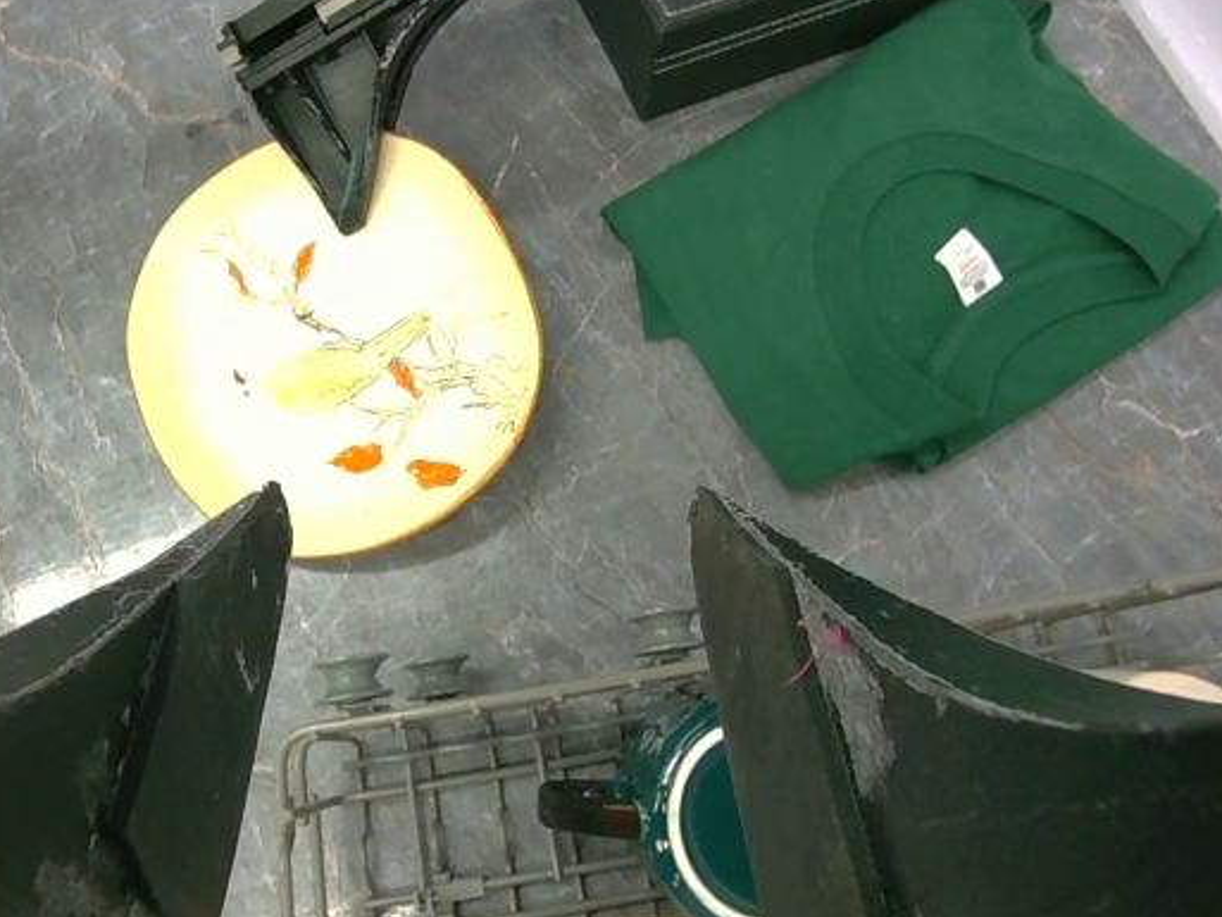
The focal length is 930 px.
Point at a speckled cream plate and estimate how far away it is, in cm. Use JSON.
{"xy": [358, 370], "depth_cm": 45.6}
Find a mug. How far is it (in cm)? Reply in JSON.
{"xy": [672, 803], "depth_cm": 31.8}
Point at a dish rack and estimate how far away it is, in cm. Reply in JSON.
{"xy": [418, 851], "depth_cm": 39.6}
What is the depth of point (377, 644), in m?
0.433
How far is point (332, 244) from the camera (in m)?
0.459
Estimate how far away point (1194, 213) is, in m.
0.467
